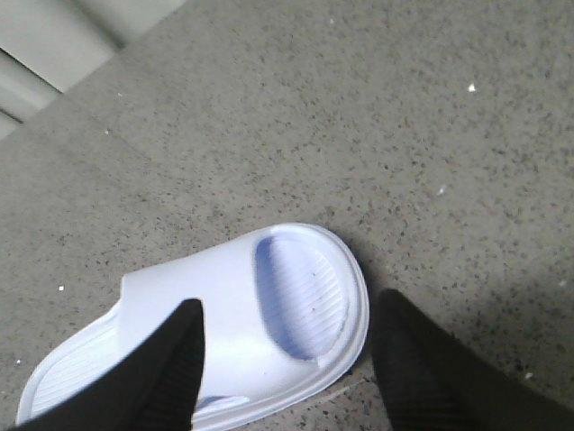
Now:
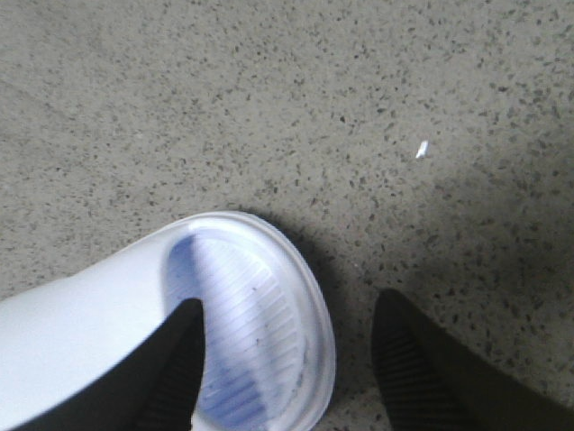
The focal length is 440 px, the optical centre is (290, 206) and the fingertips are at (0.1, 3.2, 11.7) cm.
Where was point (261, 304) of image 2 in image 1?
[318, 284]
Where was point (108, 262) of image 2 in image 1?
[210, 251]
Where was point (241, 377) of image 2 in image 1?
[300, 335]
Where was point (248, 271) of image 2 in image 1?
[310, 262]
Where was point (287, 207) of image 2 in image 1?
[341, 225]
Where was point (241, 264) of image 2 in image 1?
[306, 257]
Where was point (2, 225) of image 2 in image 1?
[119, 233]
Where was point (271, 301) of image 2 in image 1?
[325, 281]
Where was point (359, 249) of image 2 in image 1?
[391, 255]
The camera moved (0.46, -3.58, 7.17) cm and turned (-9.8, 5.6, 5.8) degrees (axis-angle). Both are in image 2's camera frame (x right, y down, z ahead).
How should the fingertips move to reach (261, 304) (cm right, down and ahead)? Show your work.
Same point in image 1: (318, 284)
Lens distortion: small
Corrected for the turn = (318, 284) rotated by (9.8, -5.6, -5.8) degrees = (279, 207)
Parallax in y = 207 - 304 = -97 px
Pixels from centre = 207 - 206 = 1 px
Depth = (focal length · move down - pixels from centre · move ahead) / parallax = (440 · (-3.58) - 1 · 7.17) / (-97) = (-1575.2 - 7.17) / (-97) = -1582.37 / (-97) = 16.3 cm
Right of the camera = (x - centre x) · depth / focal length = (261 - 290) · 16.3 / 440 = -1.1 cm
Down from the camera = (y - centre y) · depth / focal length = (304 - 206) · 16.3 / 440 = 3.6 cm
From the fingertips = (right, down, depth) - fingertips = (-1.1, 3.6, 16.3) - (0.1, 3.2, 11.7) = (-1.2, 0.4, 4.6) cm
Is that point where the fingertips would close? no
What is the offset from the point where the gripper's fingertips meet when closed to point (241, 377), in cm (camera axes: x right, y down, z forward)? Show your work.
Same point in image 1: (300, 335)
Lens distortion: small
Corrected for the turn = (300, 335) rotated by (9.8, -5.6, -5.8) degrees = (266, 257)
Parallax in y = 257 - 377 = -120 px
Pixels from centre = 257 - 206 = 51 px
Depth = (focal length · move down - pixels from centre · move ahead) / parallax = (440 · (-3.58) - 51 · 7.17) / (-120) = (-1575.2 - 365.67) / (-120) = -1940.87 / (-120) = 16.2 cm
Right of the camera = (x - centre x) · depth / focal length = (241 - 290) · 16.2 / 440 = -1.8 cm
Down from the camera = (y - centre y) · depth / focal length = (377 - 206) · 16.2 / 440 = 6.3 cm
From the fingertips = (right, down, depth) - fingertips = (-1.8, 6.3, 16.2) - (0.1, 3.2, 11.7) = (-1.9, 3.1, 4.5) cm
Is that point where the fingertips would close? no
